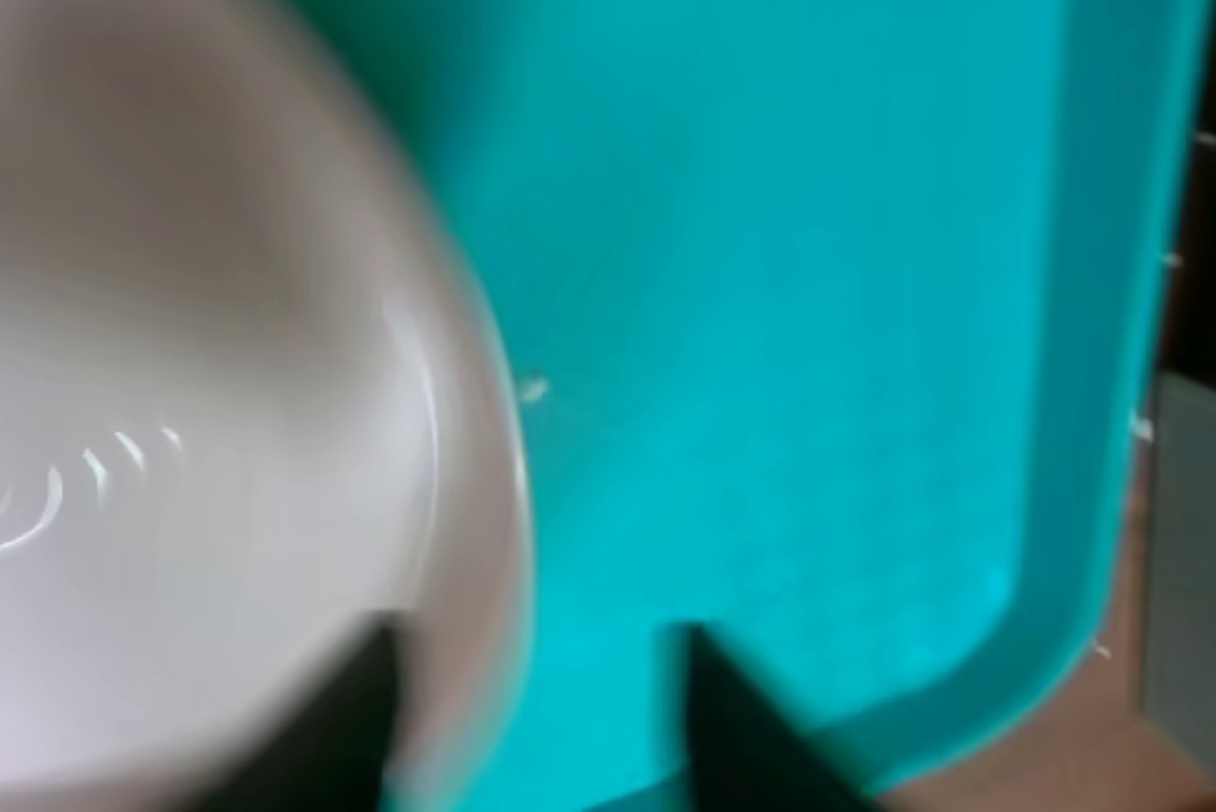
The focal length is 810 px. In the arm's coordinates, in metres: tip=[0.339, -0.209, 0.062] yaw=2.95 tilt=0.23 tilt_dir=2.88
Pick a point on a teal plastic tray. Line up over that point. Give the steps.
Teal plastic tray: pixel (795, 136)
Where the gripper would land: (463, 395)
Offset right in the image: about 0.058 m
Offset up in the image: about 0.046 m
Image right, in the arm's axes = (cos(yaw), sin(yaw)) = (cos(2.95), sin(2.95)) = (-0.982, 0.190)
Image up, in the arm's axes = (-sin(yaw), cos(yaw)) = (-0.190, -0.982)
Move = offset right * image right + offset up * image up = 0.058 * (-0.982, 0.190) + 0.046 * (-0.190, -0.982) = (-0.066, -0.034) m
New position = tip + move = (0.339, -0.209) + (-0.066, -0.034) = (0.273, -0.243) m
Distance to move = sqrt((-0.066)^2 + (-0.034)^2) = 0.074 m
Lined up to begin with (within 0.02 m)? 0.074 >= 0.02, so no
